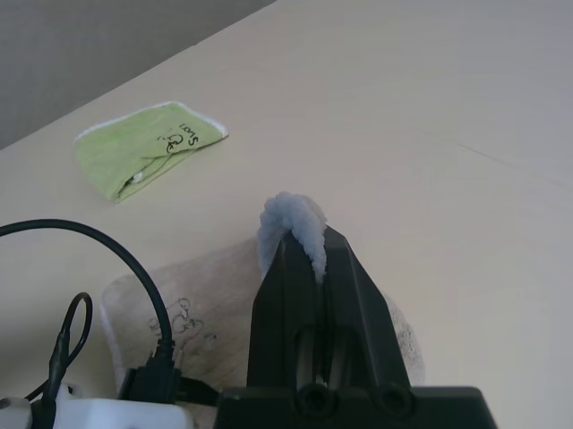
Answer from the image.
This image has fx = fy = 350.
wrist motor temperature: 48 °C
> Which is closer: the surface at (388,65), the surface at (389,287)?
surface at (389,287)
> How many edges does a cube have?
12 edges
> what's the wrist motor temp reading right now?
48 °C
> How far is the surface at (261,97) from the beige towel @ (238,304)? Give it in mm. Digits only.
334
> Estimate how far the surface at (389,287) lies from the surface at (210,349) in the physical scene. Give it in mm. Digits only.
162
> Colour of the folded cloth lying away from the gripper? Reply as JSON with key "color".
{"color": "green"}
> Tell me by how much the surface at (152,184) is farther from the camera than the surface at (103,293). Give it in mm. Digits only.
103
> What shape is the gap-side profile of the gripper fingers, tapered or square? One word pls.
Tapered
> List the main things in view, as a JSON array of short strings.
["folded cloth", "cloth under the gripper", "black gripper", "black cable", "table"]
